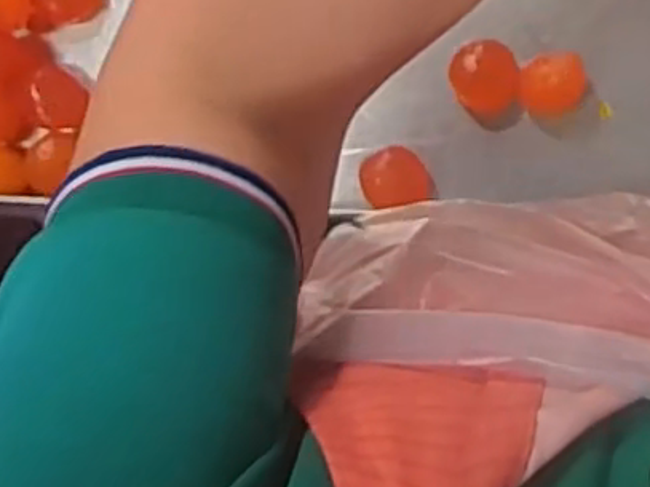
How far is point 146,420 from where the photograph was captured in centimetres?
23.1

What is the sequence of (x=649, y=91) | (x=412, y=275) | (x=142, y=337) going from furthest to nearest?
(x=649, y=91), (x=412, y=275), (x=142, y=337)

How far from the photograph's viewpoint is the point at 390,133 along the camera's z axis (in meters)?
0.490

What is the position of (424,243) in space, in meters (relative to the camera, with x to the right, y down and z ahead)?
(0.033, 0.000, 0.329)

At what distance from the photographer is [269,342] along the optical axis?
26.3cm

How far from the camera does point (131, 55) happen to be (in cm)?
28.0

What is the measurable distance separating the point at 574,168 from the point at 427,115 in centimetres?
7.5

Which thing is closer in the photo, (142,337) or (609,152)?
(142,337)

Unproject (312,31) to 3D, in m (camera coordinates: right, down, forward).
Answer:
(-0.003, -0.055, 0.261)

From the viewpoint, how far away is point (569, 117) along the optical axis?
1.548ft

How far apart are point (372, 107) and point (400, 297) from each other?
0.203 m

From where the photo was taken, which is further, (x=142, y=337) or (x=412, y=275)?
(x=412, y=275)

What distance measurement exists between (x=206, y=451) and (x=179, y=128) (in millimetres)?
90

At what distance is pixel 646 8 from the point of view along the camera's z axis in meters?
0.465

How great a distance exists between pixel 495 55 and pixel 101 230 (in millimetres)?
257

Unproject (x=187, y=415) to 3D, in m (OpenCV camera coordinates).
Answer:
(-0.031, 0.040, 0.236)

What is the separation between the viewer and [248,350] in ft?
0.836

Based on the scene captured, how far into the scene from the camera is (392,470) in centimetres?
24.3

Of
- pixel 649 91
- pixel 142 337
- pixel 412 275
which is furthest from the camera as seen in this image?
pixel 649 91

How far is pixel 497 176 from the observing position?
0.482 meters

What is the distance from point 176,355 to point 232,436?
0.024 metres

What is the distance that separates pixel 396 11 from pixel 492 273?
92 millimetres
